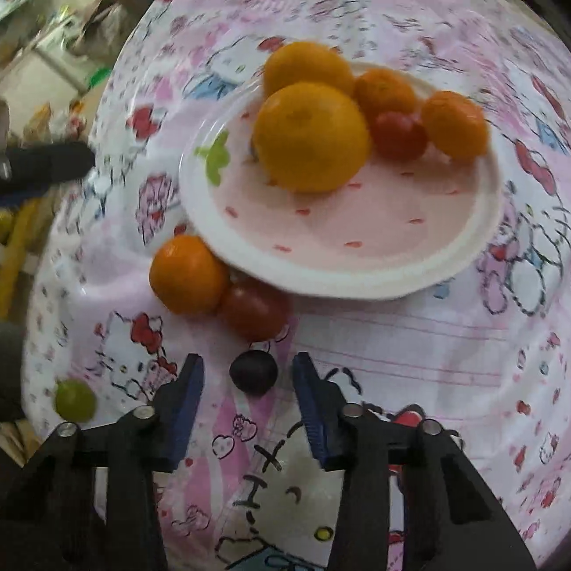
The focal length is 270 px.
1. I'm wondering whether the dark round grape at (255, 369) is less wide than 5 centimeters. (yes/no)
yes
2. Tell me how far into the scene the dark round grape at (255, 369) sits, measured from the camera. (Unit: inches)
4.9 inches or so.
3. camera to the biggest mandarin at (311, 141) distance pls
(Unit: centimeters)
I'd estimate 10.7 centimeters.
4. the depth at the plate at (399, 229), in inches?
The depth is 4.9 inches.
